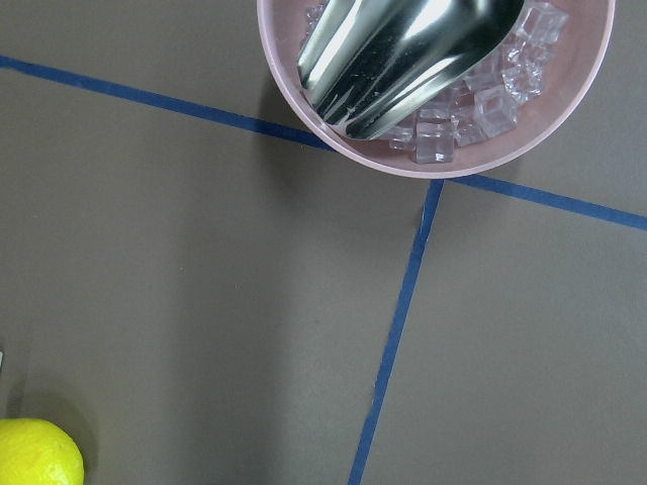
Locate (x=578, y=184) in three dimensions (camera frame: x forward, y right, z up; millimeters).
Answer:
(362, 197, 44)

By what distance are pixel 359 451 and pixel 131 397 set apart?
194 mm

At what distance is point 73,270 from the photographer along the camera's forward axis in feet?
1.251

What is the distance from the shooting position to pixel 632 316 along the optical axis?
36.9 centimetres

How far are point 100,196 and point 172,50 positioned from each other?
0.129 meters

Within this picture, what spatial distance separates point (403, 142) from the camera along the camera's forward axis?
318mm

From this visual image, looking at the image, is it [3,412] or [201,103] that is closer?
[201,103]

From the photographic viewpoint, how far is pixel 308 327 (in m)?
0.378

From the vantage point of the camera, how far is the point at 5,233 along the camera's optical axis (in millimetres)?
380

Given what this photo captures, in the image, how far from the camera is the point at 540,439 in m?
0.379

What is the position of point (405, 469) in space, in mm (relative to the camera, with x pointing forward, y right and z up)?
(385, 67, -188)

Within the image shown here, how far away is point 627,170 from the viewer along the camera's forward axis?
36.0 centimetres

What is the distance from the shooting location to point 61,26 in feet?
1.200

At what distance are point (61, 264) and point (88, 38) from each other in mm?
181

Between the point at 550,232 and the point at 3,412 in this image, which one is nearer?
the point at 550,232

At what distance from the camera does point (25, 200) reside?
37.8 cm

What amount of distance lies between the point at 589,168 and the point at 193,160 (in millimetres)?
309

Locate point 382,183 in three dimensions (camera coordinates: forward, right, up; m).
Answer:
(0.367, 0.045, 0.045)

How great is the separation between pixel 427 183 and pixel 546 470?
25.5 cm

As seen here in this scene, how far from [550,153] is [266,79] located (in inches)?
8.95
